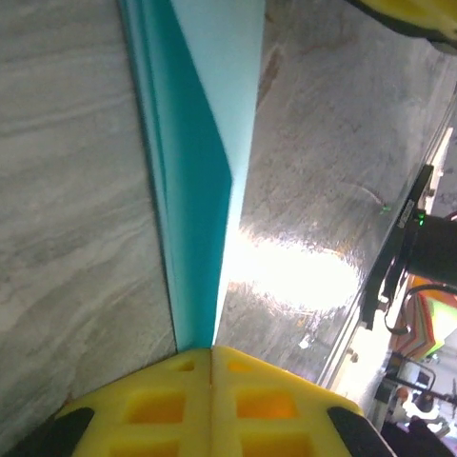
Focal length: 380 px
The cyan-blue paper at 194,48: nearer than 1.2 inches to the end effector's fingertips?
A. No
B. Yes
A
